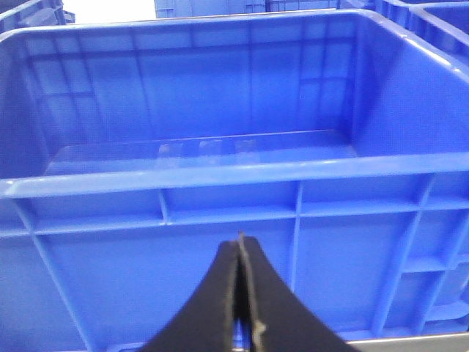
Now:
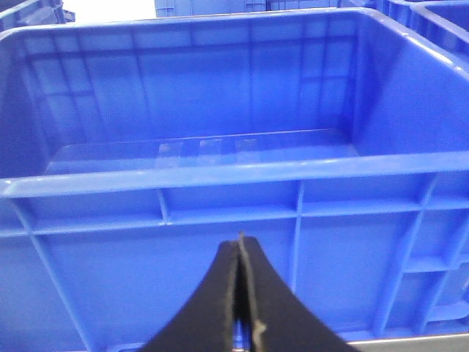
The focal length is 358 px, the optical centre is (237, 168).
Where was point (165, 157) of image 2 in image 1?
[165, 157]
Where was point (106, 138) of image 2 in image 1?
[106, 138]
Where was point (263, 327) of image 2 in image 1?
on the gripper
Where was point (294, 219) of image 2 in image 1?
[294, 219]
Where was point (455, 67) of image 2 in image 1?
[453, 69]
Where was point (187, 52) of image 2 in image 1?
[187, 53]
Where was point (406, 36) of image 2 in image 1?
[405, 38]
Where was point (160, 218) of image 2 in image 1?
[161, 218]
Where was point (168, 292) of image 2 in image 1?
[168, 292]
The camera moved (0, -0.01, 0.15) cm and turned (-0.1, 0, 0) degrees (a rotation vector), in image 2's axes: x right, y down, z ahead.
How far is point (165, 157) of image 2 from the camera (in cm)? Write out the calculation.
Same point in image 1: (165, 157)
Lens distortion: small
With the camera's turn undone = (165, 157) rotated by (0.1, 0, 0) degrees = (165, 156)
Shift in y = 156 - 157 = -1 px, too small to triangulate
Estimated depth ≈ 44.2 cm
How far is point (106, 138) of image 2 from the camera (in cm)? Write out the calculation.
Same point in image 1: (106, 138)
Lens distortion: small
With the camera's turn undone = (106, 138) rotated by (0.1, 0, 0) degrees = (106, 137)
Shift in y = 137 - 138 = -1 px, too small to triangulate
Estimated depth ≈ 46.7 cm
